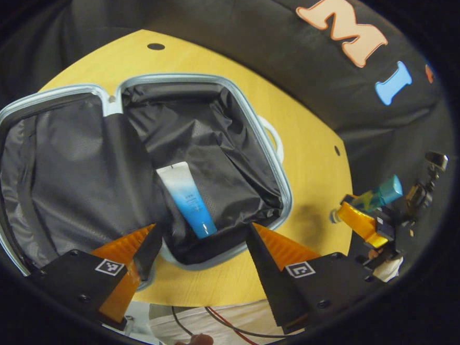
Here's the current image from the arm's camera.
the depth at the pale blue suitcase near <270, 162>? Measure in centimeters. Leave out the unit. 28.2
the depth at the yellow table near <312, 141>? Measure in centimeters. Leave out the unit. 52.1
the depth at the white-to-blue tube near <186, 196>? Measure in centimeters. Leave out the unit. 23.2
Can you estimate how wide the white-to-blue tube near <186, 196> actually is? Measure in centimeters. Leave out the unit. 3.8
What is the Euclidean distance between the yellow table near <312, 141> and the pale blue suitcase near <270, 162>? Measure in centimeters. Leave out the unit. 37.1
